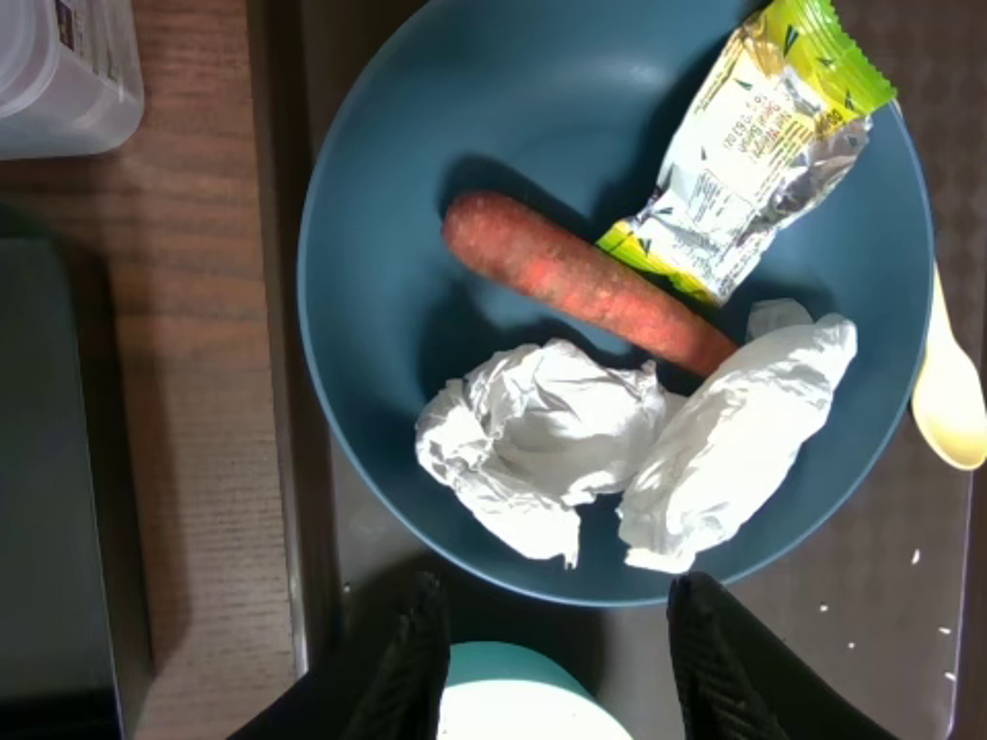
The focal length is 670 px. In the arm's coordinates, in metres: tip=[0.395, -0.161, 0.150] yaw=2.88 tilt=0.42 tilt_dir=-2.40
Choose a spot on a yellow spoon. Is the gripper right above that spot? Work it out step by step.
Yellow spoon: at (946, 393)
Where the gripper would land: (467, 449)
Gap right in the picture ≈ 0.203 m
Gap up in the picture ≈ 0.006 m
Picture right, in the arm's axes = (cos(yaw), sin(yaw)) = (cos(2.88), sin(2.88)) = (-0.966, 0.259)
Picture up, in the arm's axes = (-sin(yaw), cos(yaw)) = (-0.259, -0.966)
Move = gap right · picture right + gap up · picture up = 0.203 · (-0.966, 0.259) + 0.006 · (-0.259, -0.966) = (-0.198, 0.047) m
New position = tip + move = (0.395, -0.161) + (-0.198, 0.047) = (0.197, -0.114) m
Length of the move = √((-0.198)² + 0.047²) = 0.204 m
Lined up (within 0.02 m)? 0.204 ≥ 0.02, so no
